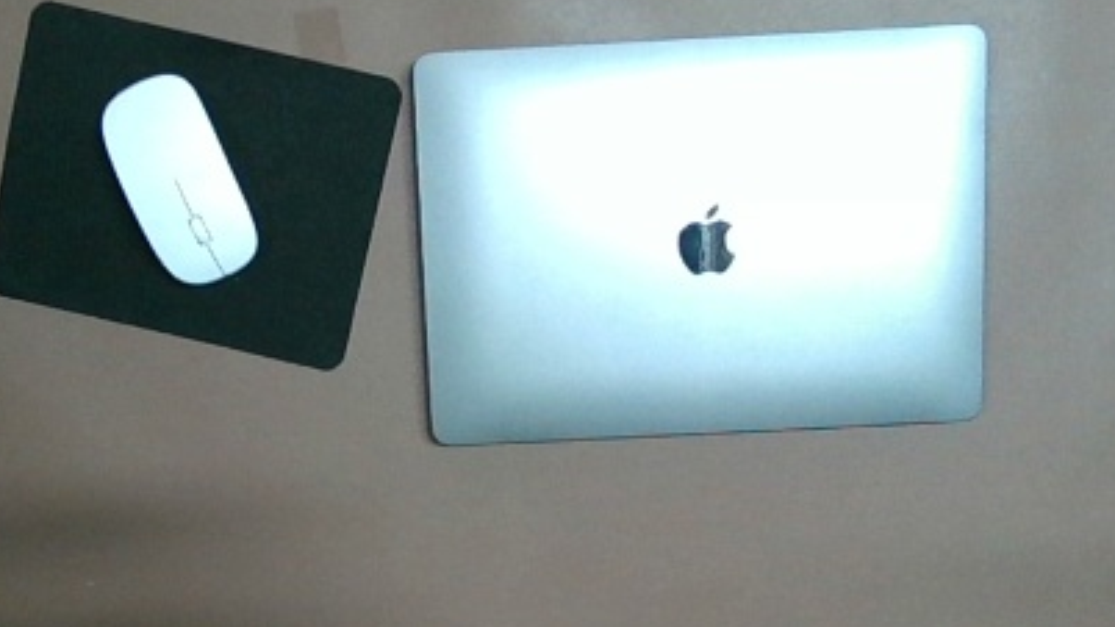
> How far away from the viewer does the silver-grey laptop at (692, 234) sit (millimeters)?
roughly 579 millimeters
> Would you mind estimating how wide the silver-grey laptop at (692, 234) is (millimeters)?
roughly 210 millimeters
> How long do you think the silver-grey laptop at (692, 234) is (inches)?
roughly 11.9 inches
